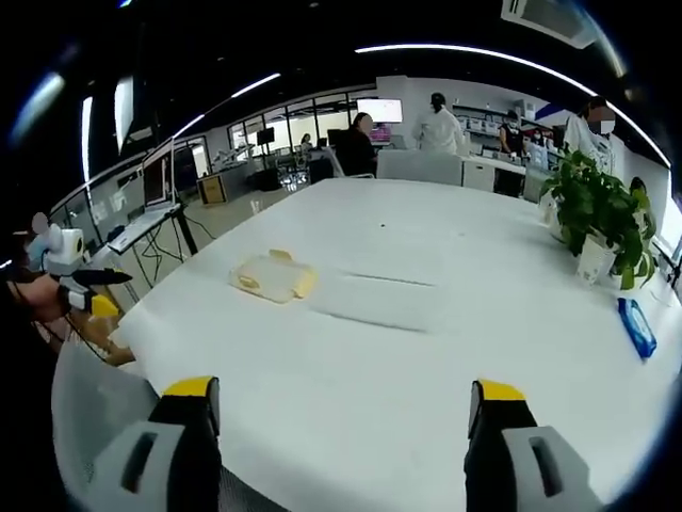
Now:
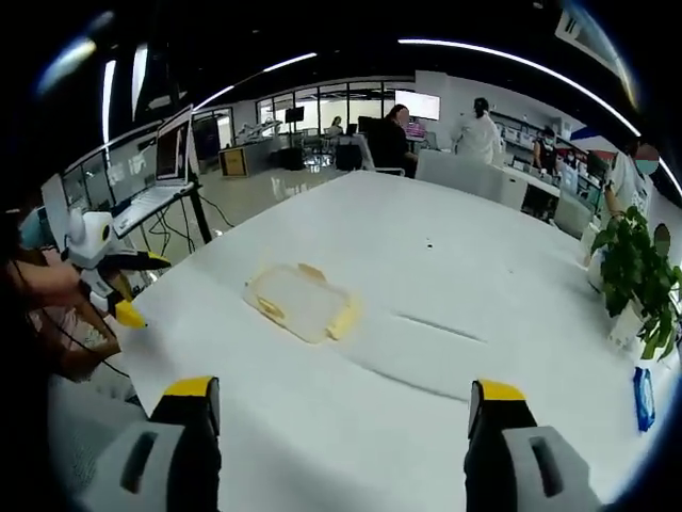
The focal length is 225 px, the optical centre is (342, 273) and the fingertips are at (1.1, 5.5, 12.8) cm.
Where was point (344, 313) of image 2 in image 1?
[307, 278]
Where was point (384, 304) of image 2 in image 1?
[341, 269]
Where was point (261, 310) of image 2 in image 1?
[241, 287]
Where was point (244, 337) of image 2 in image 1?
[227, 307]
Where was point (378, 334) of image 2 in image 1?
[336, 289]
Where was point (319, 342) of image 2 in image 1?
[287, 302]
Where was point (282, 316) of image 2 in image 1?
[258, 286]
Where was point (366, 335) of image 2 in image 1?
[325, 292]
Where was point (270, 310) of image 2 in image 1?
[247, 284]
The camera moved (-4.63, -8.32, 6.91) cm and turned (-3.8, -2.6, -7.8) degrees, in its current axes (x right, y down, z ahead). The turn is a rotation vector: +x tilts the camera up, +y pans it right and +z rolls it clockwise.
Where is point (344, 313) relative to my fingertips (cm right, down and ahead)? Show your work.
Same point in image 1: (307, 278)
Lens distortion: small
Corrected for the turn = (307, 278) rotated by (3.8, 2.6, 7.8) degrees = (318, 259)
Disparity in y = 259 - 313 = -54 px
Pixels from centre = 259 - 273 = -14 px
Depth = (focal length * move down - pixels from centre * move ahead) / disparity = (225 * (-8.32) - (-14) * 6.91) / (-54) = (-1872 - (-96.74)) / (-54) = -1775.26 / (-54) = 32.9 cm
Right of the camera = (x - centre x) * depth / focal length = (344 - 342) * 32.9 / 225 = 0.3 cm
Down from the camera = (y - centre y) * depth / focal length = (313 - 273) * 32.9 / 225 = 5.8 cm
Offset = (right, down, depth) - fingertips = (0.3, 5.8, 32.9) - (1.1, 5.5, 12.8) = (-0.8, 0.3, 20.1) cm
Between the fingers? no
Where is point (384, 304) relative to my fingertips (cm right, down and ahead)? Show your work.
Same point in image 1: (341, 269)
Lens distortion: small
Corrected for the turn = (341, 269) rotated by (3.8, 2.6, 7.8) degrees = (353, 255)
Disparity in y = 255 - 304 = -49 px
Pixels from centre = 255 - 273 = -18 px
Depth = (focal length * move down - pixels from centre * move ahead) / disparity = (225 * (-8.32) - (-18) * 6.91) / (-49) = (-1872 - (-124.38)) / (-49) = -1747.62 / (-49) = 35.7 cm
Right of the camera = (x - centre x) * depth / focal length = (384 - 342) * 35.7 / 225 = 6.7 cm
Down from the camera = (y - centre y) * depth / focal length = (304 - 273) * 35.7 / 225 = 4.9 cm
Offset = (right, down, depth) - fingertips = (6.7, 4.9, 35.7) - (1.1, 5.5, 12.8) = (5.6, -0.6, 22.9) cm
Between the fingers? no
